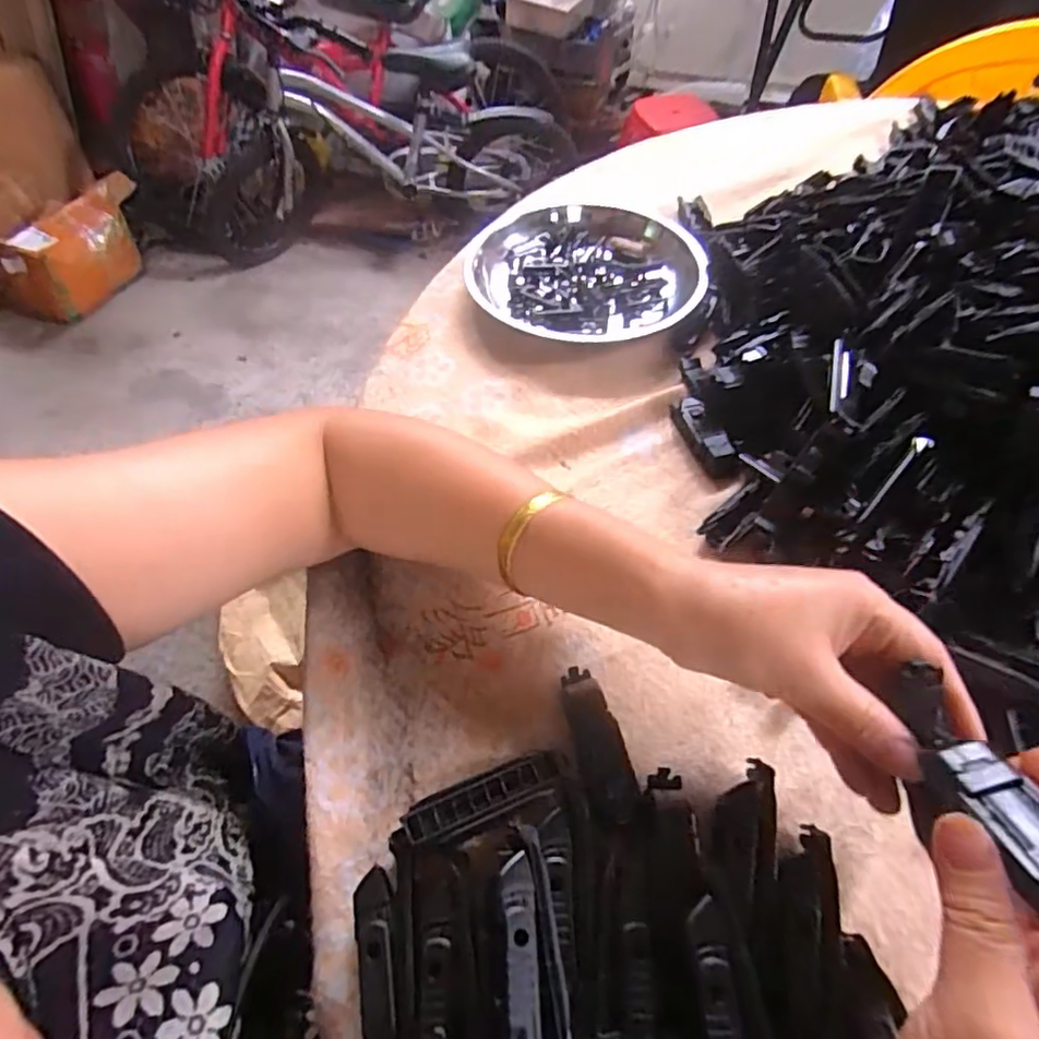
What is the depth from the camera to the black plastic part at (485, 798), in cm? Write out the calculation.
Edges: (391, 841), (559, 764)
Real size across the view ≈ 8.3 cm
Size in pixels = √((559 − 391)² + (841 − 764)²) = 185 px
Focal length ≈ 610 px
Depth = focal length × real size / size in pixels = 610 × 8.3 / 185 = 27.4 cm
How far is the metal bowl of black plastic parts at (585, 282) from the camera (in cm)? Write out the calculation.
Edges: (464, 273), (707, 273)
Real size across the view ≈ 20.1 cm
Size in pixels = 707 − 464 = 243 px
Depth = focal length × real size / size in pixels = 610 × 20.1 / 243 = 50.5 cm
